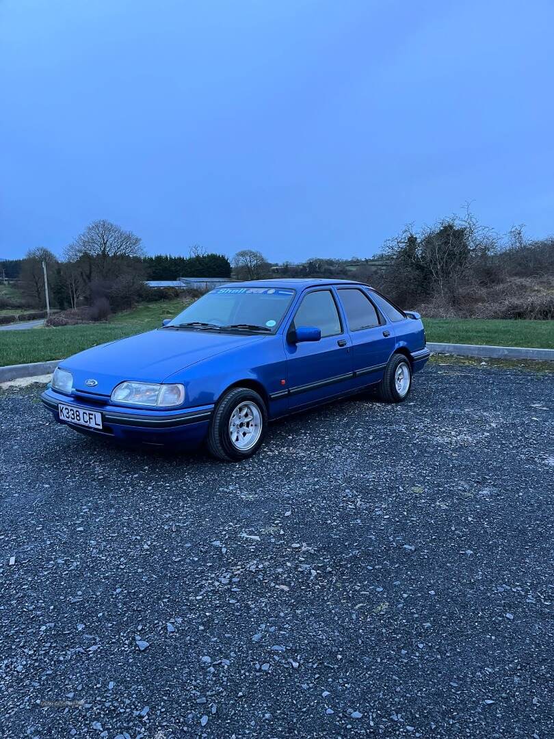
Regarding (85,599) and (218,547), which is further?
(218,547)

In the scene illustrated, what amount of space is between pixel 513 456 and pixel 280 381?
2.15m

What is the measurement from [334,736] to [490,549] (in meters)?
1.58

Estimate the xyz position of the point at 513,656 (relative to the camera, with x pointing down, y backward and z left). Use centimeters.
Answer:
(121, -209, -100)

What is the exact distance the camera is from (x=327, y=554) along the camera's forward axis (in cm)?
284

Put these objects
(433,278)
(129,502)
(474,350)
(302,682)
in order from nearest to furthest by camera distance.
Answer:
(302,682) → (129,502) → (474,350) → (433,278)

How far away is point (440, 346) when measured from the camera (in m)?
9.96

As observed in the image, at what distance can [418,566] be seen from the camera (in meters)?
2.71

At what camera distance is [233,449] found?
415 centimetres

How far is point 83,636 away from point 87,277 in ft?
182

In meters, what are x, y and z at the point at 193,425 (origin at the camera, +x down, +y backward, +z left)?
(0.44, -3.86, 0.65)

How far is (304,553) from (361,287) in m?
4.01

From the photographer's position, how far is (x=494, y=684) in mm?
1942

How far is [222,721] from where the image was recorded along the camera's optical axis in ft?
5.85

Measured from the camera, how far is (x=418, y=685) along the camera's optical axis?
6.36ft

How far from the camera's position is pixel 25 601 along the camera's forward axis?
2449 millimetres

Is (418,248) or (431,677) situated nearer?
(431,677)

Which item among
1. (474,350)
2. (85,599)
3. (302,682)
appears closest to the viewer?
(302,682)

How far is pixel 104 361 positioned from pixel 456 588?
10.5 ft

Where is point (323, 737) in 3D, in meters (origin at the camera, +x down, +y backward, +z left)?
(1.27, -1.72, -0.16)

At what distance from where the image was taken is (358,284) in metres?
6.17

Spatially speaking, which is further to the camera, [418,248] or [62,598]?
[418,248]

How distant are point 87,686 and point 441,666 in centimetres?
142
